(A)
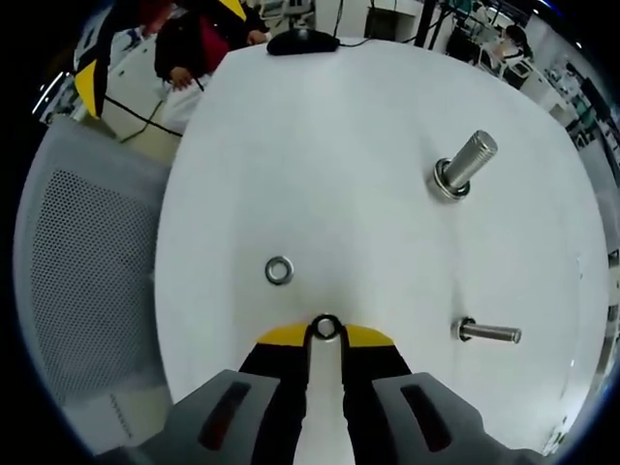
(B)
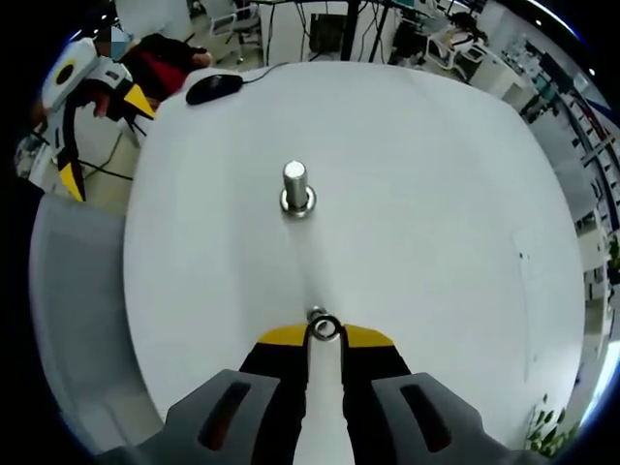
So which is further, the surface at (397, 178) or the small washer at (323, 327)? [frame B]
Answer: The surface at (397, 178) lies farther out.
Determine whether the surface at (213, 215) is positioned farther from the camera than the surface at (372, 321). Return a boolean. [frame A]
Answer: true
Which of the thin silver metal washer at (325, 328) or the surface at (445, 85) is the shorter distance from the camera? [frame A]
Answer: That's the thin silver metal washer at (325, 328).
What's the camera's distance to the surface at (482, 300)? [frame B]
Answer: The surface at (482, 300) sits about 191 mm away.
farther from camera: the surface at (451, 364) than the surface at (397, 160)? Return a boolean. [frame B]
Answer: false
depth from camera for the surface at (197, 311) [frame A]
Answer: 128 mm from the camera.
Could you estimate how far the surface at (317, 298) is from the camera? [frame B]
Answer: The depth is 188 mm.
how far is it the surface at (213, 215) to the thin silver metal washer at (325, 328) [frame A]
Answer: Around 118 mm.
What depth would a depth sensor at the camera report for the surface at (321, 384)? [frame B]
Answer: The depth is 162 mm.
